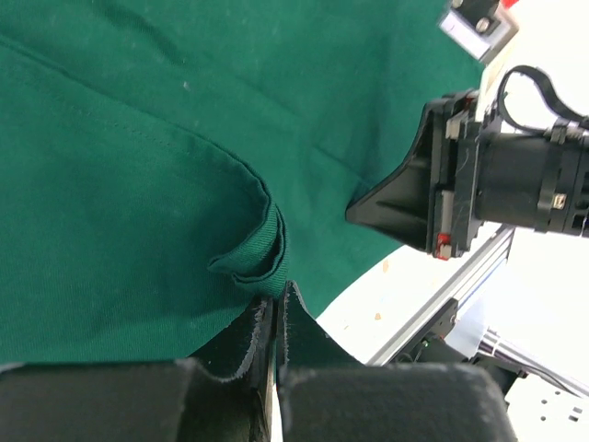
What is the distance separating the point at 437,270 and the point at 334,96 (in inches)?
13.03

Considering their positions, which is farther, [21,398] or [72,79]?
[72,79]

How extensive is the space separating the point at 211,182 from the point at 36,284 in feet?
0.30

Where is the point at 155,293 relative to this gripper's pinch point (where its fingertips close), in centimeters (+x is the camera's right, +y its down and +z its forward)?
(-7.1, 1.3, 4.5)

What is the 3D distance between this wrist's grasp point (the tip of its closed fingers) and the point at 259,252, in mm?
17

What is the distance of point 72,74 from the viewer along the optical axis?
0.467 ft

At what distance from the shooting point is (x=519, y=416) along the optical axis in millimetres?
389

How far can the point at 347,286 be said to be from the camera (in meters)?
0.33

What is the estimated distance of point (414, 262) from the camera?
43.1 cm

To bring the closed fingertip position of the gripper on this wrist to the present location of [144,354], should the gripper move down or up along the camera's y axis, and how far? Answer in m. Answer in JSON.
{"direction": "down", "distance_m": 0.046}

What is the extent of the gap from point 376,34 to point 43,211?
22.8 centimetres

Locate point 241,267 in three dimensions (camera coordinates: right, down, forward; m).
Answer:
(-0.023, 0.017, 0.140)

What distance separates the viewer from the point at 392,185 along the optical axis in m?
0.26

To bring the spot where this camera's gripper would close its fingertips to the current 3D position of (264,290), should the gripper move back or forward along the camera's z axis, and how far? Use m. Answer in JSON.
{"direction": "back", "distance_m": 0.024}

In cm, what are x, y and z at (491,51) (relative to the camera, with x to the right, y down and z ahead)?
(10.1, -9.1, 18.6)

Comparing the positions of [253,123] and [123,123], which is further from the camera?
[253,123]

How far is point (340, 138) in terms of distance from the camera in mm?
261

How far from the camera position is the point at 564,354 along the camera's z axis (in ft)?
2.26

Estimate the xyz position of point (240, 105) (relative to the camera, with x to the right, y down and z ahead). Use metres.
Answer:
(-0.033, -0.065, 0.197)

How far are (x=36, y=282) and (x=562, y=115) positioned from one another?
27.5cm

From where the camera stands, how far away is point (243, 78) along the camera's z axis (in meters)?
0.20

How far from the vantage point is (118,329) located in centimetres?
18.4

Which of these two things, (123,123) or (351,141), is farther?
(351,141)

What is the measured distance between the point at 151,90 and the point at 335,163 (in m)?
0.14

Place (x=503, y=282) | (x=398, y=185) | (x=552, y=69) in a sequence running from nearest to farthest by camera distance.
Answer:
(x=398, y=185) < (x=552, y=69) < (x=503, y=282)

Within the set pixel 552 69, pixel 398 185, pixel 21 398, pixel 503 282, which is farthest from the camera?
pixel 503 282

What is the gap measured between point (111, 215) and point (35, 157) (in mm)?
38
